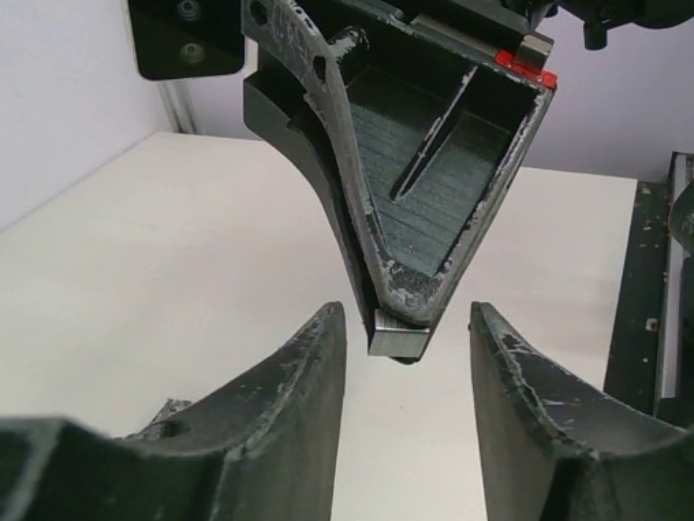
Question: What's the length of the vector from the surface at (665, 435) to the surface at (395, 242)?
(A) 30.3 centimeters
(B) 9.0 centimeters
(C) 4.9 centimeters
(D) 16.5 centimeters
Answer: (B)

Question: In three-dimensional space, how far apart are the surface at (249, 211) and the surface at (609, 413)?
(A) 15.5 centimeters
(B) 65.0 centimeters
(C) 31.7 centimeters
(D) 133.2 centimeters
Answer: (B)

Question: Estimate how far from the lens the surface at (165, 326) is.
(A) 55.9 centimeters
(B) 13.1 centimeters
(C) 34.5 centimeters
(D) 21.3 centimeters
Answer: (A)

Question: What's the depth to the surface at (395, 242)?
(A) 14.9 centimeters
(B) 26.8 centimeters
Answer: (A)

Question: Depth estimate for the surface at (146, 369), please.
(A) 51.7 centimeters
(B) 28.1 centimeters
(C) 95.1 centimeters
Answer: (A)

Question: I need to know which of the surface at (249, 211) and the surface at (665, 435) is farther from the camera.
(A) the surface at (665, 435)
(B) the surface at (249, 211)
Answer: (B)

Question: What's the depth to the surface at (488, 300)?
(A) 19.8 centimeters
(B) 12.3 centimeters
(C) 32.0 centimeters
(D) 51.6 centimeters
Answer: (D)

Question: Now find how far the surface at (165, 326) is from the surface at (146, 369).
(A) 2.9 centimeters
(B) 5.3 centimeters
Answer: (B)

